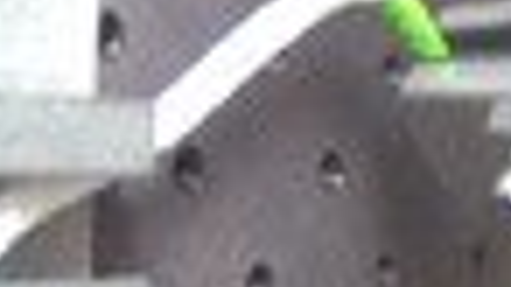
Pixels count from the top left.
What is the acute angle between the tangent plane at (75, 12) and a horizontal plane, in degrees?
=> 1
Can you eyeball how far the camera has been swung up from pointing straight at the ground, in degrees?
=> 35
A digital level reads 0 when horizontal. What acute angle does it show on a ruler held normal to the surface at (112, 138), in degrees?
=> 88
